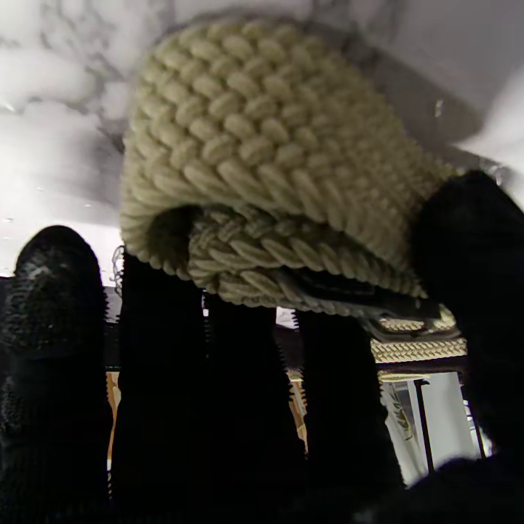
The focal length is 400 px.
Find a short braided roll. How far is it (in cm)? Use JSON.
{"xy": [279, 179], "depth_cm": 6.1}
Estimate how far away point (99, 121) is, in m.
0.086
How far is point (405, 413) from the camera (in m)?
1.356
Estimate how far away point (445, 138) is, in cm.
10.0
